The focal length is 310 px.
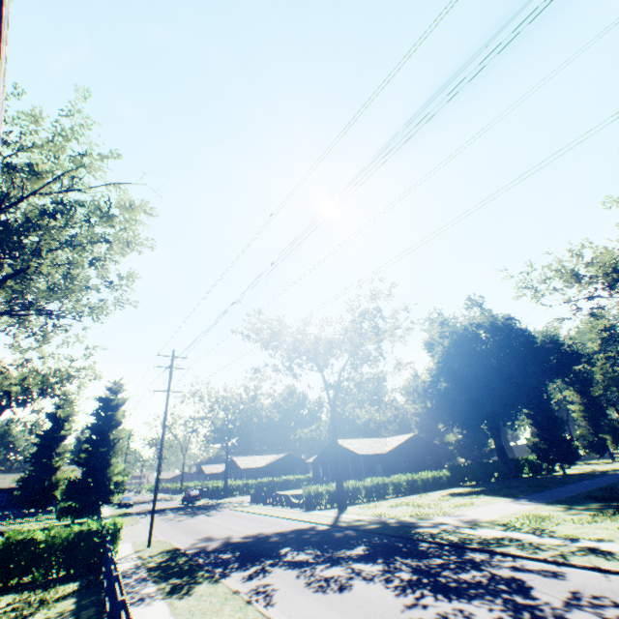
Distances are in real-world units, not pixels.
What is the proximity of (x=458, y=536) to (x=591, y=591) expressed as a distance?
6.86 m

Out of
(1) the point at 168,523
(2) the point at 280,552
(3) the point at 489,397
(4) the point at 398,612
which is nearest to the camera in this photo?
(4) the point at 398,612

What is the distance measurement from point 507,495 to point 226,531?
23074 mm

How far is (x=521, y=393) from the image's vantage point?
45.0 m

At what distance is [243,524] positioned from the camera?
23250mm

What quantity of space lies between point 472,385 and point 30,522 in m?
59.6

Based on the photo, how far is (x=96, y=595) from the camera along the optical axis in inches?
431

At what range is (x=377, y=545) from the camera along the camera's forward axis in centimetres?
1434

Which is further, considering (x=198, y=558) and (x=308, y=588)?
(x=198, y=558)

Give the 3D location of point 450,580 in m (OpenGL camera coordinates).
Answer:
(4.32, -8.32, -9.49)

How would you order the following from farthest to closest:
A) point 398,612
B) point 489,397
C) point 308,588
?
1. point 489,397
2. point 308,588
3. point 398,612

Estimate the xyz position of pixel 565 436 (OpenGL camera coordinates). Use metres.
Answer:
(34.69, -17.25, -41.97)

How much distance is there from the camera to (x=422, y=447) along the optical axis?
45.2 metres

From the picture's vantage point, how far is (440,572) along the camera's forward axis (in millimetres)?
10273

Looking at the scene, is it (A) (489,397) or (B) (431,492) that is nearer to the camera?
(B) (431,492)

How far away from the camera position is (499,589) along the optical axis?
860 centimetres

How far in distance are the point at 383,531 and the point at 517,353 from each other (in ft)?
129

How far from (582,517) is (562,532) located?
393cm

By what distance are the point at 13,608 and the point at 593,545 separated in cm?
2017

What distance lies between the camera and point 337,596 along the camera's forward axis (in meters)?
9.10

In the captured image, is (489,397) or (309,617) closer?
(309,617)

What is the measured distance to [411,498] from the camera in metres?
30.0

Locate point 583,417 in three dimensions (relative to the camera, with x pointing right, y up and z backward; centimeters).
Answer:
(5637, -2217, -6362)
